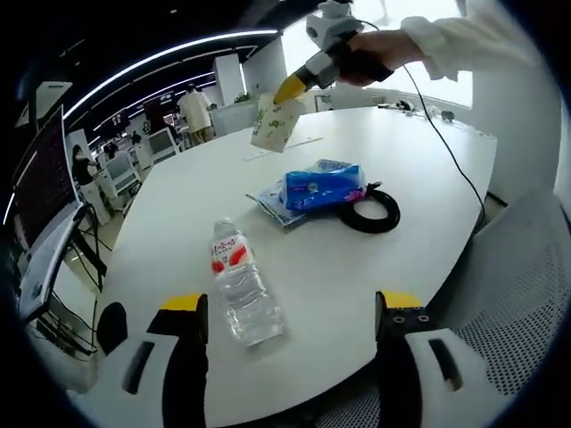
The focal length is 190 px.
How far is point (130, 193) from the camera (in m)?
2.180
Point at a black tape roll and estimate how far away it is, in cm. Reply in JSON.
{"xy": [345, 211], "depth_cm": 28.5}
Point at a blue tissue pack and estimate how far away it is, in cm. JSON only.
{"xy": [308, 191], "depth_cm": 31.9}
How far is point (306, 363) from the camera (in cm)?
13.4
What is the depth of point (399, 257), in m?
0.213
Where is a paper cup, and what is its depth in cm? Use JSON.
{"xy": [277, 120], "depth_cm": 24.3}
